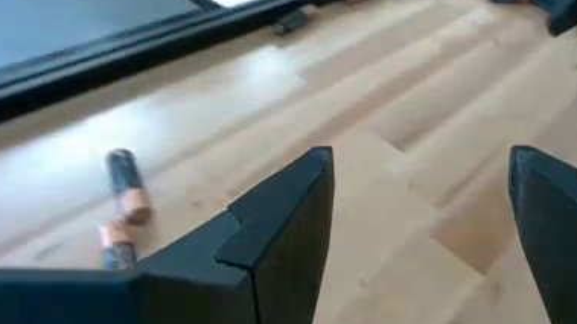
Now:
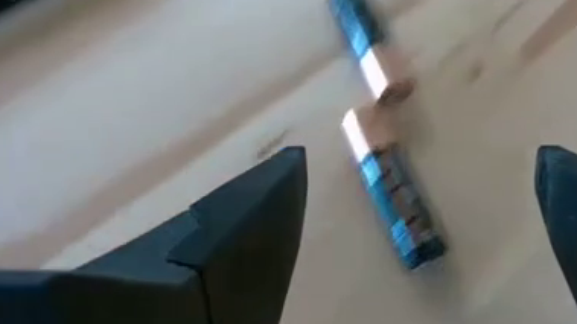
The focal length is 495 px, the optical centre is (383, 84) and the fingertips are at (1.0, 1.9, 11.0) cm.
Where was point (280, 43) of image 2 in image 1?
[68, 191]
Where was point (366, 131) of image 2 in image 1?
[113, 232]
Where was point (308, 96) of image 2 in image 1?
[81, 222]
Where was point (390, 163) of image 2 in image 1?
[127, 252]
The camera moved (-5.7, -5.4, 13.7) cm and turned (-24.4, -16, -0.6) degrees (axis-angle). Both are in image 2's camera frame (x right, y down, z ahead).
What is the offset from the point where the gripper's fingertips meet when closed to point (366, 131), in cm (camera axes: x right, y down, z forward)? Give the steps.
Same point in image 1: (113, 232)
Lens distortion: small
Corrected for the turn = (113, 232) rotated by (24.4, 16, 0.6) degrees = (278, 10)
Shift in y = 10 - 131 = -121 px
Pixels from centre = 10 - 84 = -74 px
Depth = (focal length · move down - pixels from centre · move ahead) / shift = (495 · (-5.4) - (-74) · 13.7) / (-121) = (-2673 - (-1013.8)) / (-121) = -1659.2 / (-121) = 13.7 cm
Right of the camera = (x - centre x) · depth / focal length = (366 - 383) · 13.7 / 495 = -0.5 cm
Down from the camera = (y - centre y) · depth / focal length = (131 - 84) · 13.7 / 495 = 1.3 cm
Offset = (right, down, depth) - fingertips = (-0.5, 1.3, 13.7) - (1.0, 1.9, 11.0) = (-1.5, -0.6, 2.7) cm
Would closing now pinch that exact spot? no
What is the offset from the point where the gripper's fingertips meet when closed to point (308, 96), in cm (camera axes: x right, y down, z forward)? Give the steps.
Same point in image 1: (81, 222)
Lens distortion: small
Corrected for the turn = (81, 222) rotated by (24.4, 16, 0.6) degrees = (252, 0)
Shift in y = 0 - 96 = -96 px
Pixels from centre = 0 - 84 = -84 px
Depth = (focal length · move down - pixels from centre · move ahead) / shift = (495 · (-5.4) - (-84) · 13.7) / (-96) = (-2673 - (-1150.8)) / (-96) = -1522.2 / (-96) = 15.9 cm
Right of the camera = (x - centre x) · depth / focal length = (308 - 383) · 15.9 / 495 = -2.4 cm
Down from the camera = (y - centre y) · depth / focal length = (96 - 84) · 15.9 / 495 = 0.4 cm
Offset = (right, down, depth) - fingertips = (-2.4, 0.4, 15.9) - (1.0, 1.9, 11.0) = (-3.4, -1.5, 4.9) cm
Would closing now pinch that exact spot? no
